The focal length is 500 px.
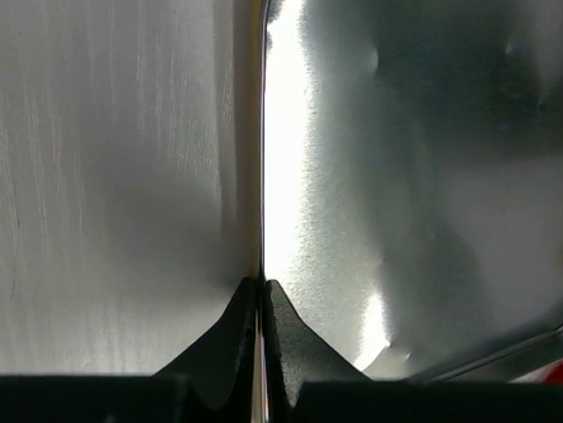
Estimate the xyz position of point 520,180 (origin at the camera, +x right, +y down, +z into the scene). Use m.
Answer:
(0.086, -0.011, 0.180)

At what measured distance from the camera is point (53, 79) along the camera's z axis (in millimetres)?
101

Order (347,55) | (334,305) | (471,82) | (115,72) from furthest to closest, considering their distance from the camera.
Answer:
(334,305)
(471,82)
(347,55)
(115,72)

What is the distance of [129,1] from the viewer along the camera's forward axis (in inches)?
3.92

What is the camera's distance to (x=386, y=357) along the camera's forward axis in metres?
0.20

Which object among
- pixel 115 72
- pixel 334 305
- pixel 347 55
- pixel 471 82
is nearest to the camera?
pixel 115 72

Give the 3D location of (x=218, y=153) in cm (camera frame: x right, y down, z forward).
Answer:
(-1.6, -1.4, 12.5)

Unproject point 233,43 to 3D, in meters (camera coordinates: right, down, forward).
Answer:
(-0.011, -0.038, 0.112)

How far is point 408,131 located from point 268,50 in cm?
5.1

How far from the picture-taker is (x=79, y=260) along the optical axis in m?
0.12

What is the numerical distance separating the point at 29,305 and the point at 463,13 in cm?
13.7

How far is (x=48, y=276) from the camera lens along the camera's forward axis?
122 mm

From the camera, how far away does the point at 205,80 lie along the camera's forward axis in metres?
0.11

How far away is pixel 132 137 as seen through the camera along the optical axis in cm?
11.4

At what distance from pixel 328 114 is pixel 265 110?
0.060ft

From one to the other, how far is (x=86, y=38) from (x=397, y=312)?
144 mm

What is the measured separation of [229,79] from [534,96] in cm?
10.3

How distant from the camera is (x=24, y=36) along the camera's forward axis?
95 mm

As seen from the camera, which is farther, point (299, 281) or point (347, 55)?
point (299, 281)

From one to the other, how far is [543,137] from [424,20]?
0.07m

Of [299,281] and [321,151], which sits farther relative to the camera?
[299,281]

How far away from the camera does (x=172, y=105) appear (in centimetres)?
11.4

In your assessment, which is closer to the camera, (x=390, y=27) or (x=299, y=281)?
(x=390, y=27)
